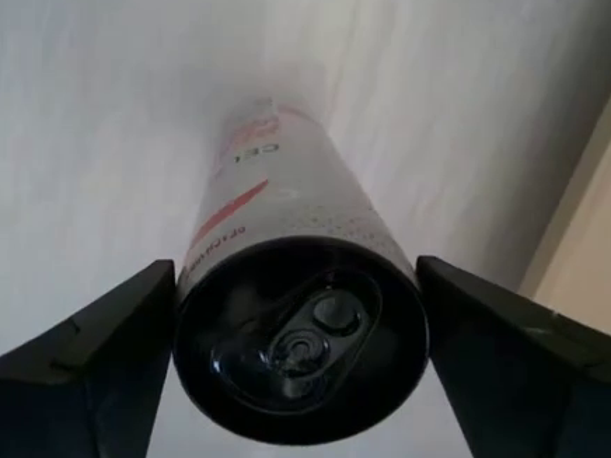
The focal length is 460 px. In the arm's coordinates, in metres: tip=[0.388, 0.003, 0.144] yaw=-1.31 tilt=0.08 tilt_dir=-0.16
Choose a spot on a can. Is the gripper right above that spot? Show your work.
Can: pixel (301, 343)
Going straight down, the gripper lands at: (299, 286)
Gap right in the image ≈ -0.001 m
Gap up in the image ≈ -0.005 m
Image right, in the arm's axes = (cos(yaw), sin(yaw)) = (cos(-1.31), sin(-1.31)) = (0.258, -0.966)
Image up, in the arm's axes = (-sin(yaw), cos(yaw)) = (0.966, 0.258)
Move = gap right × image right + gap up × image up = -0.001 × (0.258, -0.966) + (-0.005) × (0.966, 0.258) = (-0.005, 0.000) m
Goal = tip + move = (0.388, 0.003) + (-0.005, 0.000) = (0.383, 0.003) m
Length of the move = √((-0.005)² + 0.000²) = 0.005 m
Lined up (within 0.02 m)? 0.005 < 0.02, so yes
